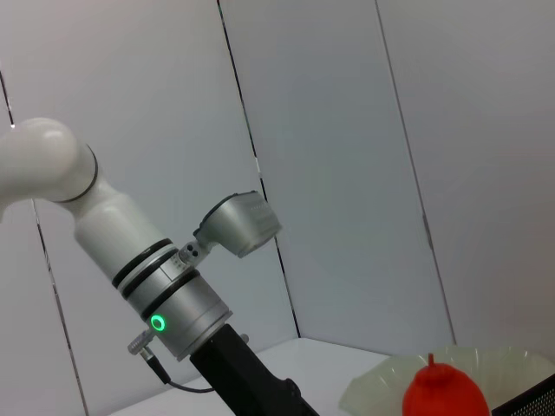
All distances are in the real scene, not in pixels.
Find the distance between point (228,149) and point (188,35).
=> 0.222 m
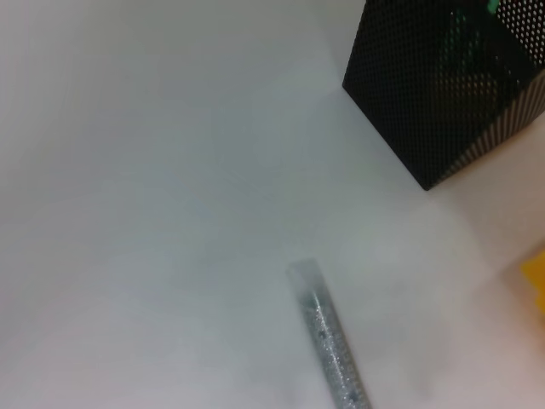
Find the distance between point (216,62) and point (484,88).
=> 0.146 m
